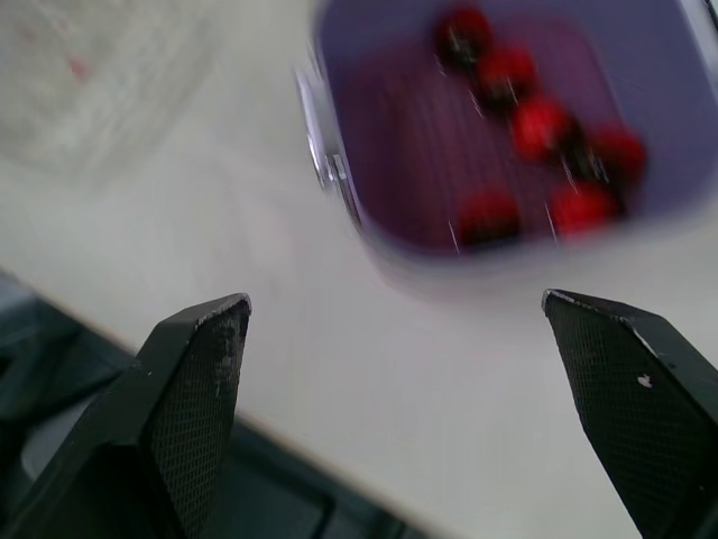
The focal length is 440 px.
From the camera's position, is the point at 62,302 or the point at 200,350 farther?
the point at 62,302

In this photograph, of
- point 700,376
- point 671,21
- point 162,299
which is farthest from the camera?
point 162,299

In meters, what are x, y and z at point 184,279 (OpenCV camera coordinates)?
(-0.099, 0.005, 0.252)

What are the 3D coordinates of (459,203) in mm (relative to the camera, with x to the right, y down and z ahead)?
(50, -33, 220)

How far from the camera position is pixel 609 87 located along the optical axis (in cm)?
21.2

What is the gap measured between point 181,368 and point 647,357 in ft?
0.232

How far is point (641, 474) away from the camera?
0.069 meters

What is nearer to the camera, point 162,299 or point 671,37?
point 671,37

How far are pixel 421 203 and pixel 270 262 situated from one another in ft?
0.292

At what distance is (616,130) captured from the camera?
8.17 inches

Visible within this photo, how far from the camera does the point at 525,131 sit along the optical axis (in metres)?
0.205

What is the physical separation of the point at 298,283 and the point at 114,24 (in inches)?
8.49

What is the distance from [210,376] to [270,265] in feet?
0.569

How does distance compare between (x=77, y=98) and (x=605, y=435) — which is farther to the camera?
(x=77, y=98)

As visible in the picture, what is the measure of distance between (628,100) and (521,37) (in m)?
0.060

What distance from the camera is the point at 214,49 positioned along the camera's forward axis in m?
0.276

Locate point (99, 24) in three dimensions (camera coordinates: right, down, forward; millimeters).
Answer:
(-170, -162, 289)

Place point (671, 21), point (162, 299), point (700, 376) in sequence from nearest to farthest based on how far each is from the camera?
1. point (700, 376)
2. point (671, 21)
3. point (162, 299)

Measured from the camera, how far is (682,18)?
0.562 feet

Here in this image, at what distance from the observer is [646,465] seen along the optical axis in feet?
0.221

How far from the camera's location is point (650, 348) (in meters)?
0.067

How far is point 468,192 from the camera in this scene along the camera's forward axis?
22.1cm

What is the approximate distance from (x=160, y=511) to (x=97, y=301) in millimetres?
233
